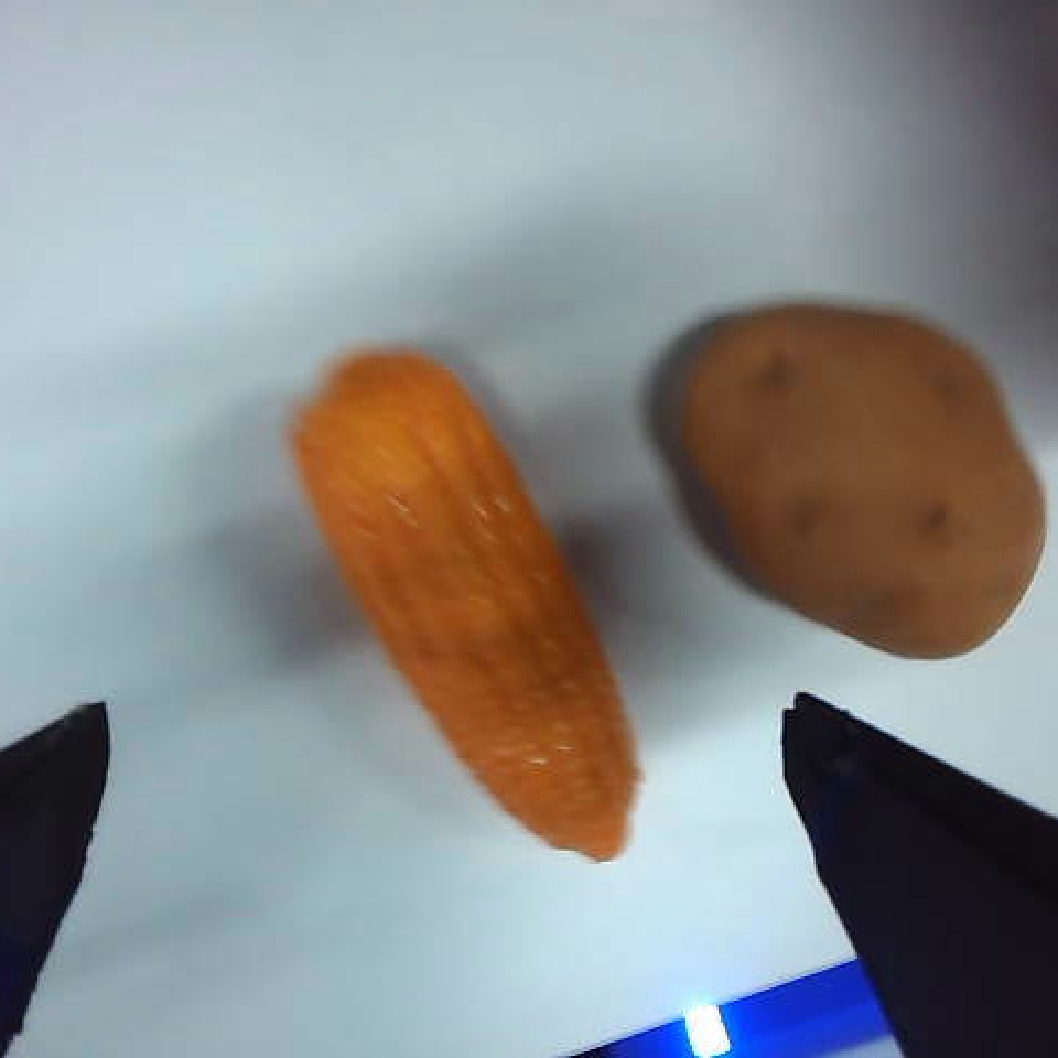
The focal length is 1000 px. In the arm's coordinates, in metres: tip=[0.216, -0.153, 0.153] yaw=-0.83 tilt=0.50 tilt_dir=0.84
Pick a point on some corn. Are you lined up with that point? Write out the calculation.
Corn: at (468, 602)
Spot straight below the gripper: (473, 709)
Error right in the picture ~ -0.001 m
Error up in the picture ~ 0.023 m
Picture right, in the arm's axes = (cos(yaw), sin(yaw)) = (cos(-0.83), sin(-0.83)) = (0.675, -0.738)
Picture up, in the arm's axes = (-sin(yaw), cos(yaw)) = (0.738, 0.675)
Move = error right * picture right + error up * picture up = -0.001 * (0.675, -0.738) + 0.023 * (0.738, 0.675) = (0.016, 0.016) m
New position = tip + move = (0.216, -0.153) + (0.016, 0.016) = (0.232, -0.137) m
Distance to move = sqrt(0.016**2 + 0.016**2) = 0.023 m
Lined up (within 0.02 m)? 0.023 >= 0.02, so no
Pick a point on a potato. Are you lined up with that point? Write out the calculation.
Potato: at (858, 474)
Spot straight below the gripper: (473, 709)
Error right in the picture ~ 0.079 m
Error up in the picture ~ 0.048 m
Picture right, in the arm's axes = (cos(yaw), sin(yaw)) = (cos(-0.83), sin(-0.83)) = (0.675, -0.738)
Picture up, in the arm's axes = (-sin(yaw), cos(yaw)) = (0.738, 0.675)
Move = error right * picture right + error up * picture up = 0.079 * (0.675, -0.738) + 0.048 * (0.738, 0.675) = (0.089, -0.026) m
New position = tip + move = (0.216, -0.153) + (0.089, -0.026) = (0.305, -0.179) m
Distance to move = sqrt(0.089**2 + (-0.026)**2) = 0.093 m
Lined up (within 0.02 m)? 0.093 >= 0.02, so no
